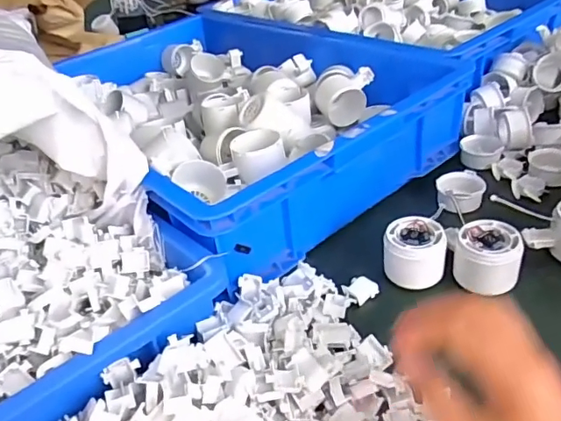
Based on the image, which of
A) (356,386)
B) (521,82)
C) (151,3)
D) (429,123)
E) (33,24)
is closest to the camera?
(356,386)

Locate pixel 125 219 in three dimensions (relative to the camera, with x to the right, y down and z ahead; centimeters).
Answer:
(-16.4, 1.0, 53.9)

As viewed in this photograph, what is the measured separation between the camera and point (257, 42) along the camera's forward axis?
926 millimetres

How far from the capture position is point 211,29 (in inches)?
37.81

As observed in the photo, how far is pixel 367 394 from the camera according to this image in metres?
0.40

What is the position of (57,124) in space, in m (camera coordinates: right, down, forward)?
(-0.182, -0.070, 0.415)

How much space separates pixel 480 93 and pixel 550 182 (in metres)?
0.18

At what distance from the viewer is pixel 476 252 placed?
0.48 meters

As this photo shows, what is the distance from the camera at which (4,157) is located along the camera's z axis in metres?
0.51

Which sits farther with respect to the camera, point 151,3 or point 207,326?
point 151,3

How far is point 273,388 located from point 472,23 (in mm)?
838

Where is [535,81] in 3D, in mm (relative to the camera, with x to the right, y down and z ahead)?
(368, -187, 752)

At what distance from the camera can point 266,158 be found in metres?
0.56

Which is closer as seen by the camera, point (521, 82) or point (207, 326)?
point (207, 326)

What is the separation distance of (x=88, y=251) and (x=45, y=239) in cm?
4.4

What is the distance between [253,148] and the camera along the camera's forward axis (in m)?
0.56

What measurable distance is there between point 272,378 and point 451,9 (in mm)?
868

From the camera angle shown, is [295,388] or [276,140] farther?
[276,140]

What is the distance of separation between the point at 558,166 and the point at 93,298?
0.55 m

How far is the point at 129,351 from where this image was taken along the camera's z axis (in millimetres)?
387

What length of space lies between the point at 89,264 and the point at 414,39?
2.135 ft

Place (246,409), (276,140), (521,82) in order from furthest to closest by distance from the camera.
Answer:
(521,82)
(276,140)
(246,409)

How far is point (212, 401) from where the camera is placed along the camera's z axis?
353 mm
